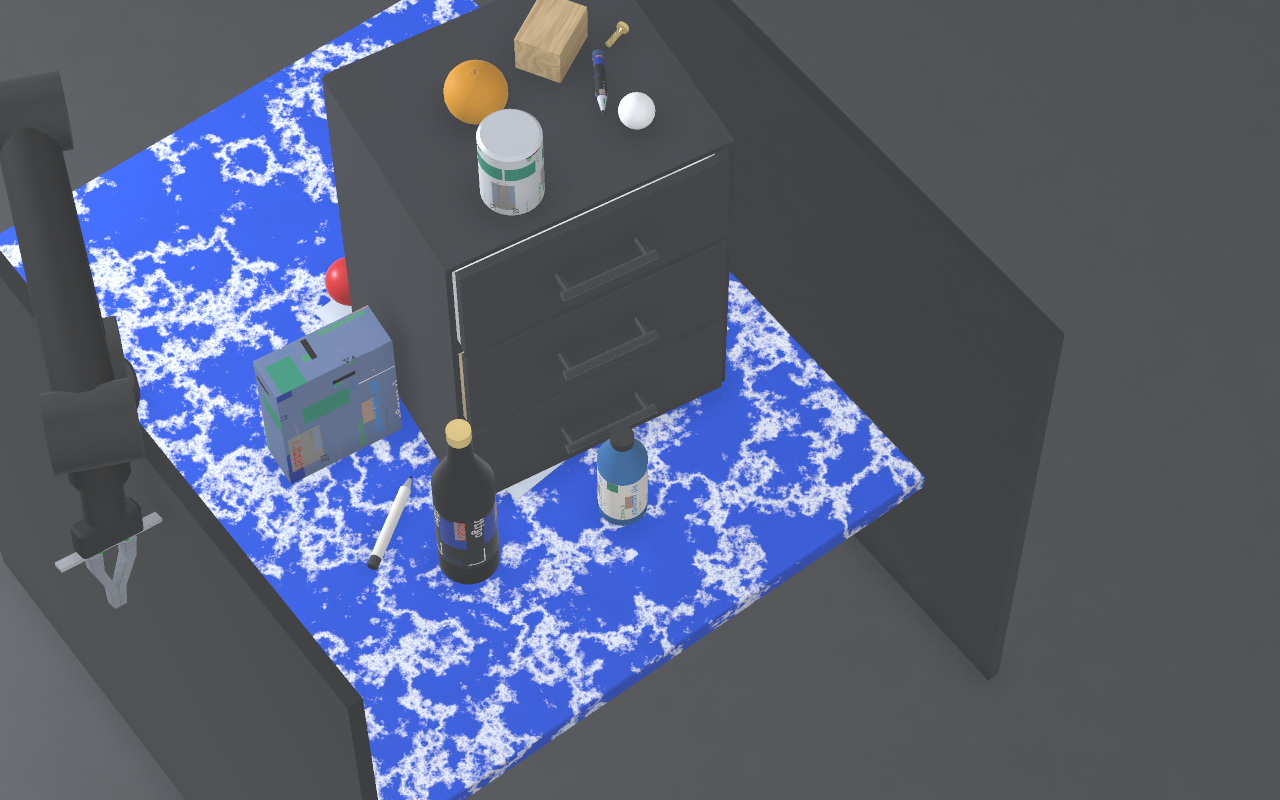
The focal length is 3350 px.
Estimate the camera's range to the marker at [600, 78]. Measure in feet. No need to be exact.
13 feet or so.
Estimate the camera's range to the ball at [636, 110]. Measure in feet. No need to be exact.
13 feet or so.
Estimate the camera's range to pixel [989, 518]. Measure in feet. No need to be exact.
15 feet or so.
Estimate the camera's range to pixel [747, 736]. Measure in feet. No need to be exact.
16 feet or so.
